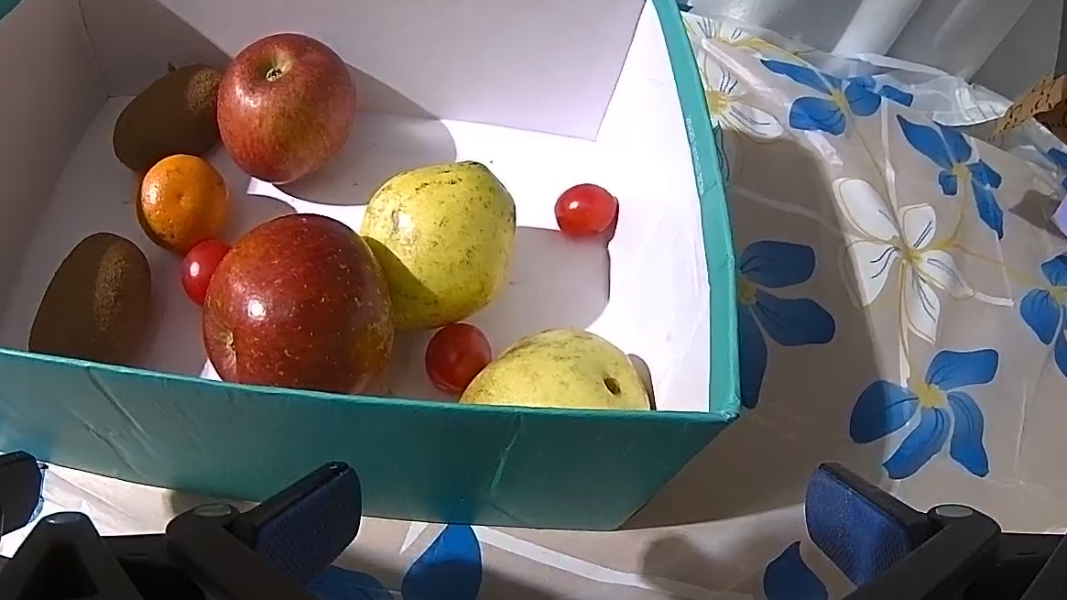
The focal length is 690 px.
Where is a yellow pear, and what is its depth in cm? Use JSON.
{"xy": [436, 224], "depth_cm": 23.4}
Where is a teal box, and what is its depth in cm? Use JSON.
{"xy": [549, 68], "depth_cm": 31.0}
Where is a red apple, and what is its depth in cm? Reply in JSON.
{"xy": [288, 96], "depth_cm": 25.2}
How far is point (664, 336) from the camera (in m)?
0.225
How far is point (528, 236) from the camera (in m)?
0.309
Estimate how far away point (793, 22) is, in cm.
44.5
